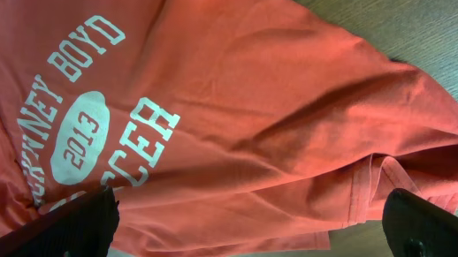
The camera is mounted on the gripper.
* **TCP approach offset of the T-shirt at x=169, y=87:** 21 cm.
* **left or right from the fingertips to the T-shirt:** Left.
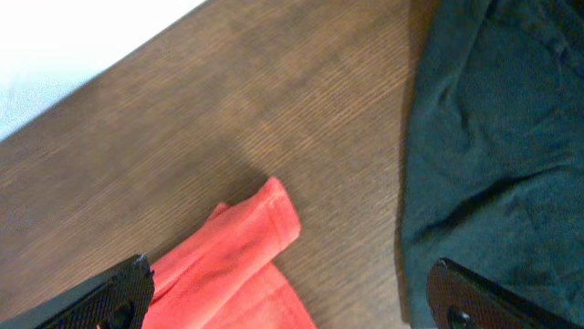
* **TCP approach offset of the dark green cloth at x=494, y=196:** 10 cm.
* **left or right from the fingertips to the dark green cloth:** Right.
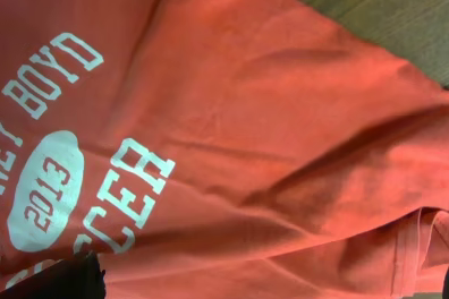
* **TCP approach offset of the T-shirt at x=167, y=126:** 20 cm.
* **left or right from the fingertips to the T-shirt:** Left.
